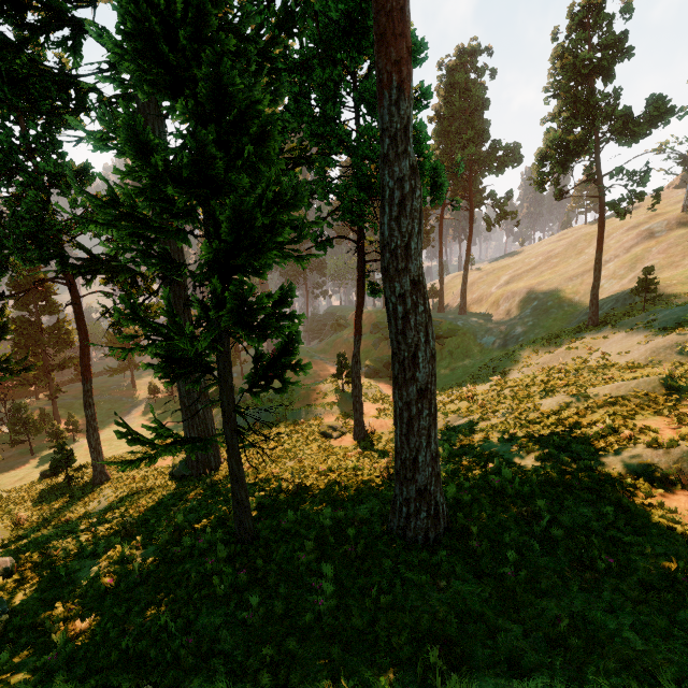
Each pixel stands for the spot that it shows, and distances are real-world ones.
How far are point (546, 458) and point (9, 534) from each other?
2468cm

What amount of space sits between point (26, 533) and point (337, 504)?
1812 cm

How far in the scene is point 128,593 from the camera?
7570 millimetres

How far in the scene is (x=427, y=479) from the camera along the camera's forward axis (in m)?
7.12

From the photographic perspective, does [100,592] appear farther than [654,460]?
No

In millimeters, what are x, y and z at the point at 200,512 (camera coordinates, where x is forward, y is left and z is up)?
(12633, 5270, -6178)

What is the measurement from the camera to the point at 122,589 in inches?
297

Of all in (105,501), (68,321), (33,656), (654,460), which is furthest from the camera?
(68,321)

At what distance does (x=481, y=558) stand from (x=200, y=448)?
595 centimetres

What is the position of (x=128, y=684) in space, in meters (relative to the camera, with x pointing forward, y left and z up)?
(5.24, 3.28, -5.18)

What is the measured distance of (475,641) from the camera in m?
4.89

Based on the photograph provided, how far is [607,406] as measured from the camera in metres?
12.2

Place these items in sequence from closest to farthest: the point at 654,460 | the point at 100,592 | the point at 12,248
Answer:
the point at 100,592 → the point at 654,460 → the point at 12,248

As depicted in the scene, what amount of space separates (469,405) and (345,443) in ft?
23.9

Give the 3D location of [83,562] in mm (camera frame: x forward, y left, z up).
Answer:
(10375, 7862, -6598)

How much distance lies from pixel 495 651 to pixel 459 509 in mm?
3732

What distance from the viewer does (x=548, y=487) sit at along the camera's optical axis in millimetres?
8352

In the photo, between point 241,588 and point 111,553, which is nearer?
point 241,588

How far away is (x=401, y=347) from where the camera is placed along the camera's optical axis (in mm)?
6770

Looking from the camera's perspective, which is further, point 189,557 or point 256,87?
point 189,557

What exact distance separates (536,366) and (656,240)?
1218 inches

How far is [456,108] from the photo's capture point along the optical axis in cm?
4591

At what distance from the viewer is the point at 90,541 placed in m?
12.1
